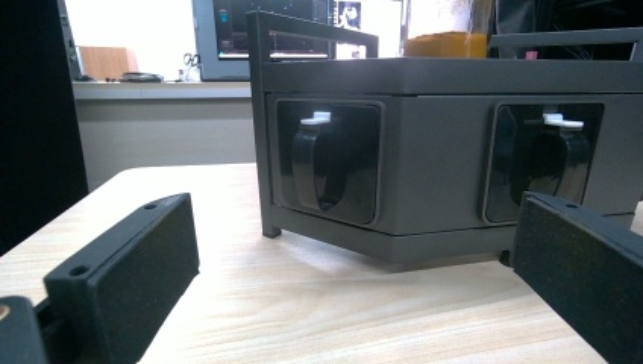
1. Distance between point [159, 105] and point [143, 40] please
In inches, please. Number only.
78.8
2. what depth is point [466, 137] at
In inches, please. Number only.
6.8
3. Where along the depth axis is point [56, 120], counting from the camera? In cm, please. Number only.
110.2
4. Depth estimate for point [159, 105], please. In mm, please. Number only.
1457
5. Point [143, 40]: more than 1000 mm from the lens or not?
Yep.
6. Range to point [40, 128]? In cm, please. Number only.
108.8
